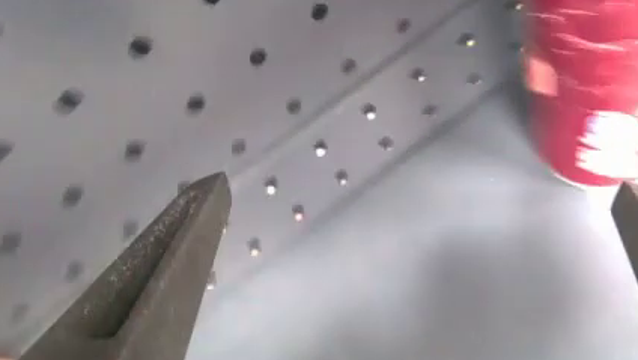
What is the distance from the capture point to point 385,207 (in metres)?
0.223

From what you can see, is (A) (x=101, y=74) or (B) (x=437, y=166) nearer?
(A) (x=101, y=74)

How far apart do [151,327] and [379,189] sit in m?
0.155

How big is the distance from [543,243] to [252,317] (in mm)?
126

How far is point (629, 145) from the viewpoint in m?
0.166

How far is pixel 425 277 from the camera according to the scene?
0.196 metres

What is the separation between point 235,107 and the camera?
176 mm

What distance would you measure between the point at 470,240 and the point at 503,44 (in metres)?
0.089

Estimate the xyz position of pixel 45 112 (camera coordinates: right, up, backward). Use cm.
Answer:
(-7.5, 1.8, -14.9)

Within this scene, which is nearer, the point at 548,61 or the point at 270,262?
the point at 548,61

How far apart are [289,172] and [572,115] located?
11.0 cm

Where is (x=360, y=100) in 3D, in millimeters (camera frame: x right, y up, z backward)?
(17, 31, -200)

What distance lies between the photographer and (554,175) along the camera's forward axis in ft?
0.651

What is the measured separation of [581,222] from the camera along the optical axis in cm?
18.3

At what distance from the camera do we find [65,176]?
0.539 feet

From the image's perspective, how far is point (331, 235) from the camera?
22.5cm

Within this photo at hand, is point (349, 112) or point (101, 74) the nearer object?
point (101, 74)

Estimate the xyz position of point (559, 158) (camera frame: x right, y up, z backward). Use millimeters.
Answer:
(96, 9, -189)

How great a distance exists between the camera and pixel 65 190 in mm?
167

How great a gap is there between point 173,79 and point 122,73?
0.047 ft
